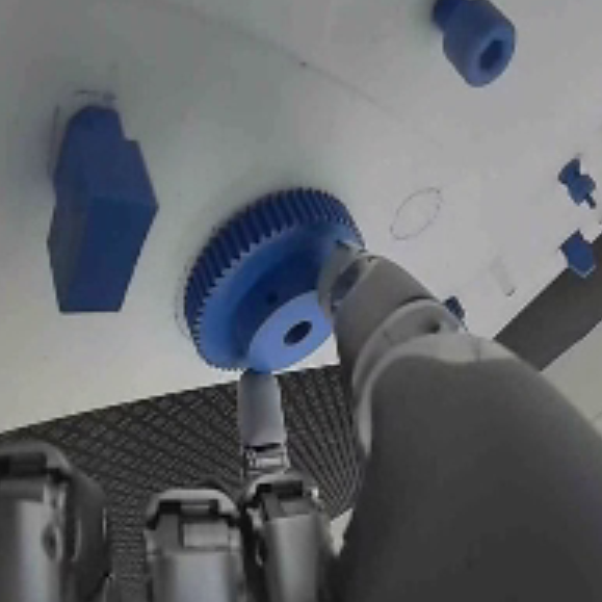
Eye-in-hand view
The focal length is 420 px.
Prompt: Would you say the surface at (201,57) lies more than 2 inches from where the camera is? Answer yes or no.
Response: yes

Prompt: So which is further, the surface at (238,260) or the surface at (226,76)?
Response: the surface at (238,260)

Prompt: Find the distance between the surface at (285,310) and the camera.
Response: 4.9 inches

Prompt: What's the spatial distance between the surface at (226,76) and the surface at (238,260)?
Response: 1.5 inches

